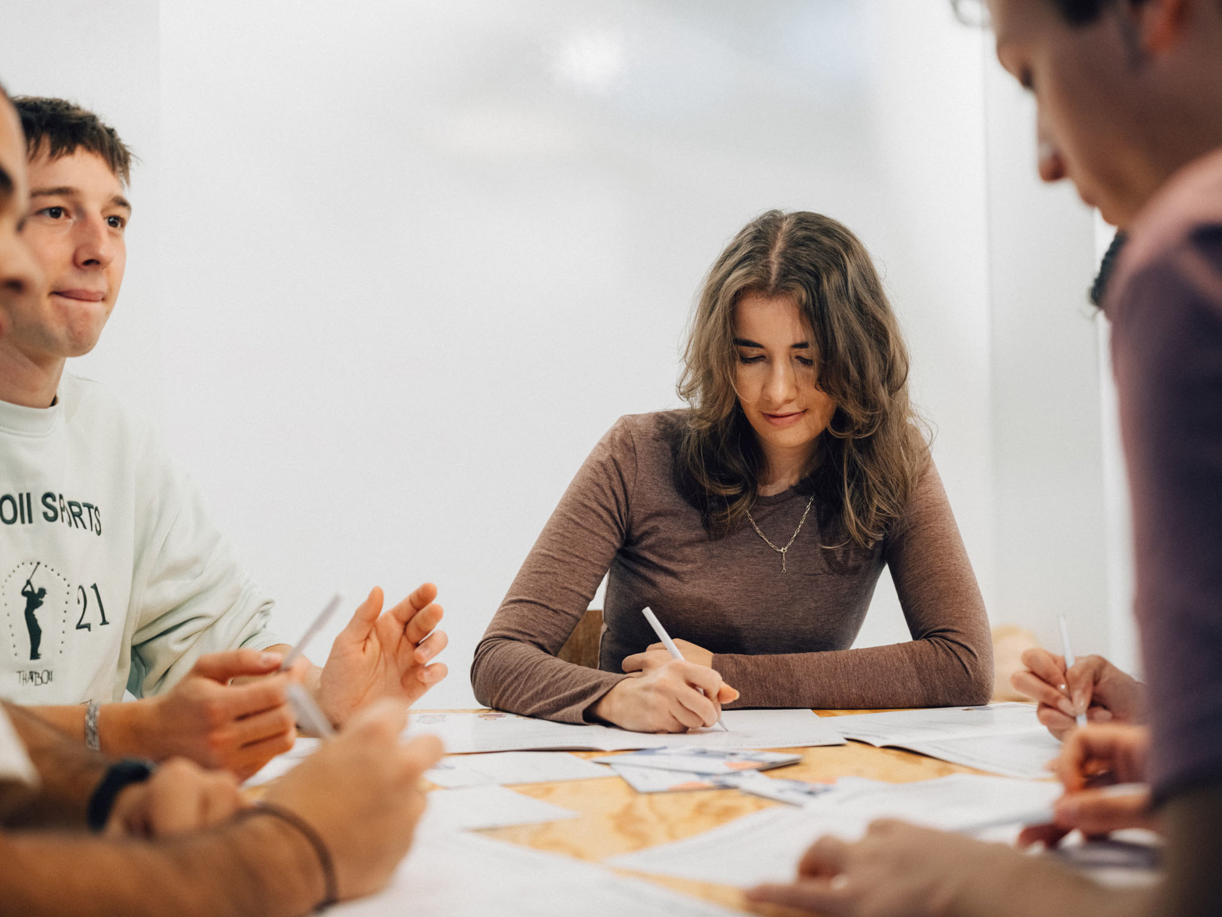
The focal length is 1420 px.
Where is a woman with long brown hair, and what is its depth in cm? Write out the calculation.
Position in the image: (754, 519)
Endpoints: (622, 724), (886, 298)
Span in the image = √((886 - 622)² + (724 - 298)²) = 501 px
Physical span ≈ 53.9 cm
Depth = focal length · physical span / span in the image = 1420 · 53.9 / 501 = 152.8 cm
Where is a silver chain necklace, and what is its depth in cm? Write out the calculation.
Position in the image: (791, 537)
Endpoints: (765, 543), (814, 501)
Span in the image = √((814 - 765)² + (543 - 501)²) = 65 px
Physical span ≈ 7.0 cm
Depth = focal length · physical span / span in the image = 1420 · 7.0 / 65 = 152.9 cm
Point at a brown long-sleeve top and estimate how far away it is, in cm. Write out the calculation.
Position in the image: (731, 594)
Endpoints: (515, 579), (984, 617)
Span in the image = √((984 - 515)² + (617 - 579)²) = 471 px
Physical span ≈ 50.4 cm
Depth = focal length · physical span / span in the image = 1420 · 50.4 / 471 = 151.9 cm
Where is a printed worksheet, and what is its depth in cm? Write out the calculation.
Position in the image: (840, 818)
Endpoints: (605, 862), (1056, 785)
Span in the image = √((1056 - 605)² + (862 - 785)²) = 458 px
Physical span ≈ 29.4 cm
Depth = focal length · physical span / span in the image = 1420 · 29.4 / 458 = 91.2 cm
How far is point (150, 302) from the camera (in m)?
2.031
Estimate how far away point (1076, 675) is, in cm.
116.9
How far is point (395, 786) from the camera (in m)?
0.804
